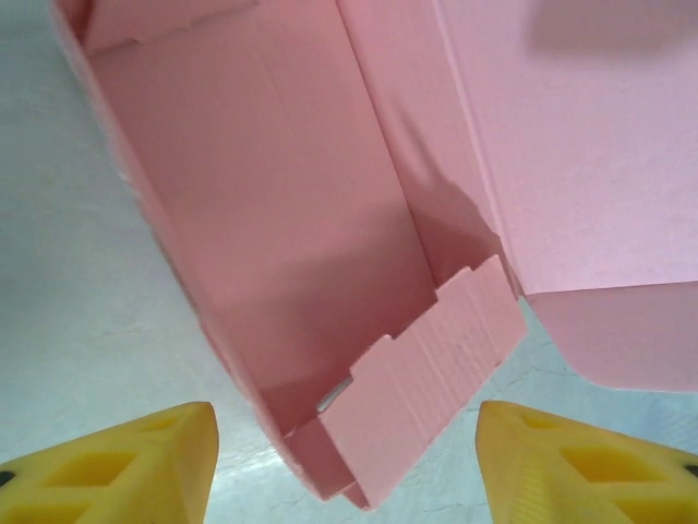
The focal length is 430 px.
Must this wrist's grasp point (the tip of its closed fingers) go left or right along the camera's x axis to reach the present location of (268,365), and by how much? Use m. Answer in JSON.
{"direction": "left", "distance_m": 0.028}

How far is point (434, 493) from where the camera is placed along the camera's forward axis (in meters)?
0.22

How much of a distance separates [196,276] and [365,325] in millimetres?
76

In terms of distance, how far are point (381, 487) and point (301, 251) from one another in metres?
0.09

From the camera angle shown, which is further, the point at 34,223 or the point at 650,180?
the point at 650,180

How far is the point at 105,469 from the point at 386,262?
137 millimetres

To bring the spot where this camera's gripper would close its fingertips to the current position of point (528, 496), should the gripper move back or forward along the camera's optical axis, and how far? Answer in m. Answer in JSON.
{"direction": "back", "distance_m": 0.023}

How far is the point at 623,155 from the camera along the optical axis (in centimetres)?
13.7

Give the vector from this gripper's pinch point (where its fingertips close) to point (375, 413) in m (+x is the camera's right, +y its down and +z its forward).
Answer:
(0.010, 0.012, 0.042)

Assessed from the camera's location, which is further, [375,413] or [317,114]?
[317,114]

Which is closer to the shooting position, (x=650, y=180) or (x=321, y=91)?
(x=650, y=180)

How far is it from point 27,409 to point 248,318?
0.07 m

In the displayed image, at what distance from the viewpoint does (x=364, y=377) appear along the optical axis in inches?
5.27

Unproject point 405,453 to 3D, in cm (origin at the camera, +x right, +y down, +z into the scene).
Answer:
(2.0, 6.2, 13.9)

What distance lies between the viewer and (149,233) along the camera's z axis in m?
0.13

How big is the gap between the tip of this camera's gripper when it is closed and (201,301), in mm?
72

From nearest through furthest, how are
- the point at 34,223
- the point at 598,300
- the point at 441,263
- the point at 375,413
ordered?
the point at 34,223 < the point at 375,413 < the point at 598,300 < the point at 441,263

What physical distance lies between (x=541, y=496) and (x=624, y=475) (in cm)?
1.4

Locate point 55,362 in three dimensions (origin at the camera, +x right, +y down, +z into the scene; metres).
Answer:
(-0.081, 0.028, 0.119)

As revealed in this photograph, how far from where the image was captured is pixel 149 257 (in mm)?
132

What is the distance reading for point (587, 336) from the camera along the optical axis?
0.17 metres

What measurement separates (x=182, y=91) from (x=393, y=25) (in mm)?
85

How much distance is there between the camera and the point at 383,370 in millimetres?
138

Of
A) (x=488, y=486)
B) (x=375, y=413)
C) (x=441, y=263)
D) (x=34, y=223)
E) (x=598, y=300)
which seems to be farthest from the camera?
(x=441, y=263)

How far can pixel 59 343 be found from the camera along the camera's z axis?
119 millimetres

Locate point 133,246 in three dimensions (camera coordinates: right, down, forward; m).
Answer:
(-0.063, -0.005, 0.129)

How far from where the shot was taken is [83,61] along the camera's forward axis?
11.7 centimetres
